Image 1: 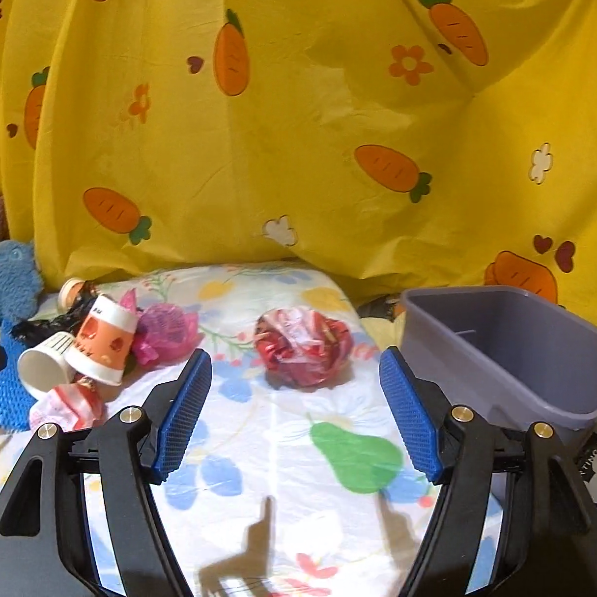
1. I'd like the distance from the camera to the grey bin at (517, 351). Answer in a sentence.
I'd say 0.336 meters.
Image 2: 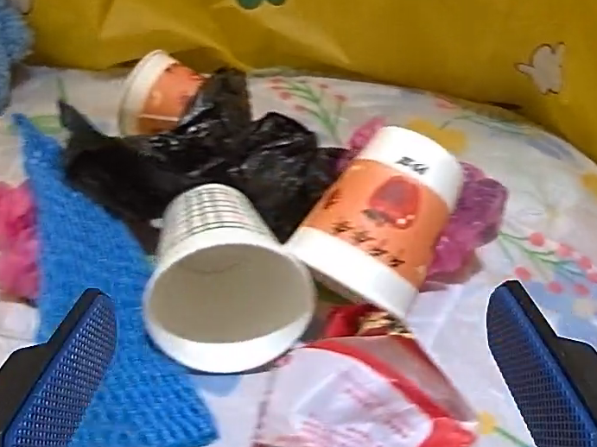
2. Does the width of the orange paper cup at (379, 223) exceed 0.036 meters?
yes
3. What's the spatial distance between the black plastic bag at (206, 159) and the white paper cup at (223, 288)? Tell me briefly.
approx 0.120 meters
